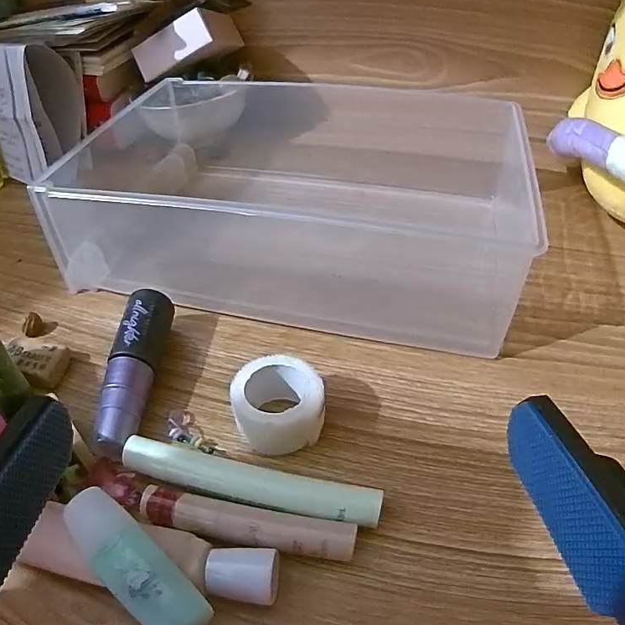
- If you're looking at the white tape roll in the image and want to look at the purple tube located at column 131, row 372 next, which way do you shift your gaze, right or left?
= left
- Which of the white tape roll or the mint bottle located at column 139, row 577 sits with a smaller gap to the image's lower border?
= the mint bottle
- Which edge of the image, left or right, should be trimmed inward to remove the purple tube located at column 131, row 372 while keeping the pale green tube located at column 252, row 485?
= left
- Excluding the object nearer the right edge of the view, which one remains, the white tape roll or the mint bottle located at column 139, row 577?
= the mint bottle
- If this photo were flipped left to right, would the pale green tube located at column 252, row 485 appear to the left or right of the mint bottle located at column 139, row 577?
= left
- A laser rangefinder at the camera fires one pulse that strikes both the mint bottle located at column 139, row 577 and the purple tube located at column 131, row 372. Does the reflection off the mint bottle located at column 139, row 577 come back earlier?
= yes
